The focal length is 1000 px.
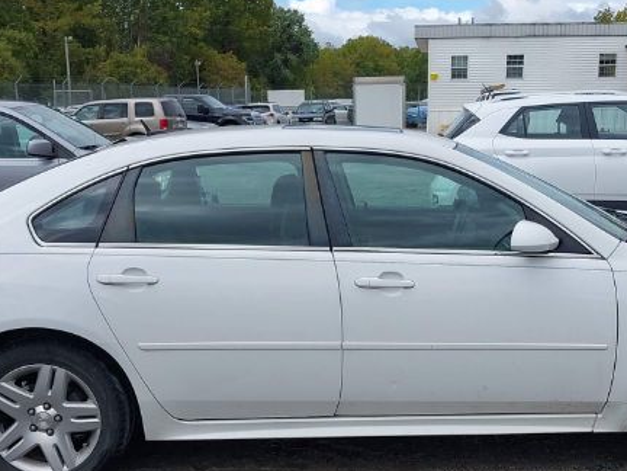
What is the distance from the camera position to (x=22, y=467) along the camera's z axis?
4.40m

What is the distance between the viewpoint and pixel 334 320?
429 cm

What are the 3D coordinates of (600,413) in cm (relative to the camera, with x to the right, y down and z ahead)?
(128, 79, 436)

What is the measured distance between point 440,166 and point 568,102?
7001 millimetres

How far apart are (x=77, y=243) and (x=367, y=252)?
1.28 meters

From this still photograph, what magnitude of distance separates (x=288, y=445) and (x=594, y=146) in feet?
22.4

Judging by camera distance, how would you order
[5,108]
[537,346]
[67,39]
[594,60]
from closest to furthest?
[537,346] → [5,108] → [594,60] → [67,39]

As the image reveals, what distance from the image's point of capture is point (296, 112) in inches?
2054

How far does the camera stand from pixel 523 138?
10944 mm

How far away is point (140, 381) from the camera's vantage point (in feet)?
14.3

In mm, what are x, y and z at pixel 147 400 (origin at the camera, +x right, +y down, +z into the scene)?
(-733, 728, 4392)

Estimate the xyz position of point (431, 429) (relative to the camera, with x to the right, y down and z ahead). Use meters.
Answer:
(0.53, 0.86, 4.39)

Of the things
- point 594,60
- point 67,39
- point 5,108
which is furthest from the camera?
point 67,39

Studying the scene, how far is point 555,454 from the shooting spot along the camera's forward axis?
15.7ft

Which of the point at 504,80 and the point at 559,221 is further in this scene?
the point at 504,80

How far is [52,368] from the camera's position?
4.35 meters

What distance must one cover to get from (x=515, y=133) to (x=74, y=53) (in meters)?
70.6

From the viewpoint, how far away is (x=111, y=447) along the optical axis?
4382 mm

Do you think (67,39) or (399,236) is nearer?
(399,236)

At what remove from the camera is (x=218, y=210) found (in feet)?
14.7

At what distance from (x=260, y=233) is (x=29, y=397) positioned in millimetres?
1240

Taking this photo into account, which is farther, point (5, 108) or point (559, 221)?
point (5, 108)

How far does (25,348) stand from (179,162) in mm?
1067
